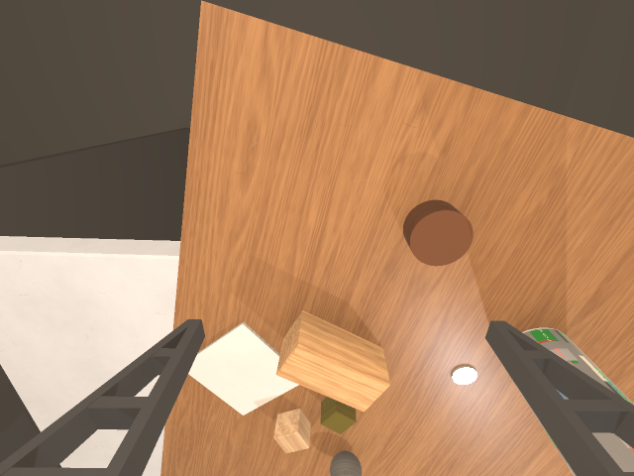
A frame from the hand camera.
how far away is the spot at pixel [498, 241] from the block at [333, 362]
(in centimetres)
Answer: The vector from the block at [333, 362] to the spot at pixel [498, 241] has a length of 14.4 centimetres.
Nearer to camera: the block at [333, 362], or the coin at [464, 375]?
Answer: Weighing the block at [333, 362] against the coin at [464, 375] for camera distance, the nearer is the block.
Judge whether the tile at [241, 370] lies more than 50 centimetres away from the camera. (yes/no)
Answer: no
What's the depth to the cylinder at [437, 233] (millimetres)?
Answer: Relative to the camera, the cylinder at [437, 233] sits at a depth of 188 millimetres.
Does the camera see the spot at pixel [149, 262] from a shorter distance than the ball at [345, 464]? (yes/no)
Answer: yes
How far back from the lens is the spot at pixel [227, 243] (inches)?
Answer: From the viewpoint of this photo, the spot at pixel [227, 243] is 8.7 inches away.
